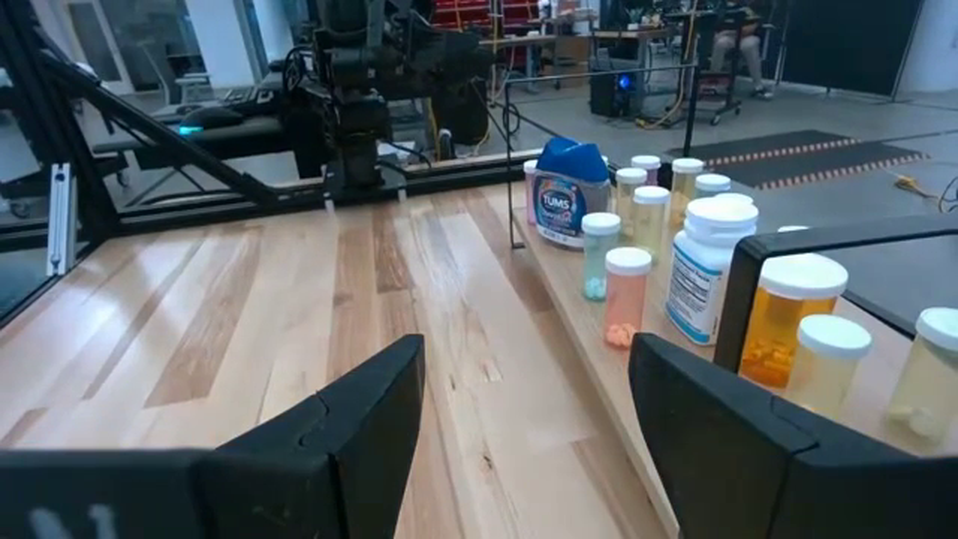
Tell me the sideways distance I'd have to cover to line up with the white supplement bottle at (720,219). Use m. Close to 0.122 metres right.
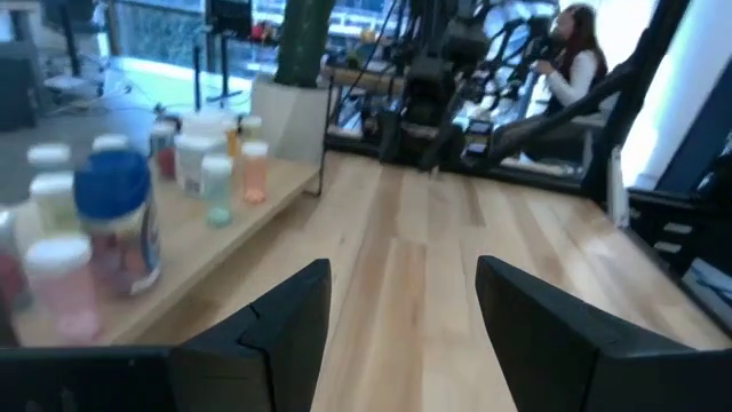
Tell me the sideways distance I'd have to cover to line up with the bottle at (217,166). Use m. Close to 0.146 metres left.
